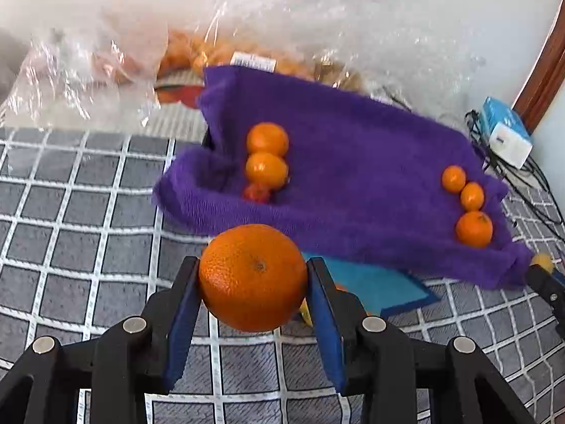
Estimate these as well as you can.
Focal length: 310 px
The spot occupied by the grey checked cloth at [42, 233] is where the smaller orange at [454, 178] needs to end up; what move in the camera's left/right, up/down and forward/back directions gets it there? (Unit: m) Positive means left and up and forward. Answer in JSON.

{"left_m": 0.395, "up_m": -0.045, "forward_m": -0.103}

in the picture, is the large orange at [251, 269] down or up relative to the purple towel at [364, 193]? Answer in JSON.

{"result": "down"}

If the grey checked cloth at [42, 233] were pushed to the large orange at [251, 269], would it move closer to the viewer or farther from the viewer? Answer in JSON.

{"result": "closer"}

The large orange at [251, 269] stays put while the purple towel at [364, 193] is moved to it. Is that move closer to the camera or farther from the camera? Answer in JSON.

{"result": "closer"}

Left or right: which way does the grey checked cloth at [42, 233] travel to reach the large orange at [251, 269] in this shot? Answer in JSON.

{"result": "right"}

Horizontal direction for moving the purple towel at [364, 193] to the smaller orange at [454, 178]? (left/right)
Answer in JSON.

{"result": "right"}

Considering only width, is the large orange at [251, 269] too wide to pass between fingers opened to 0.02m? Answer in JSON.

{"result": true}

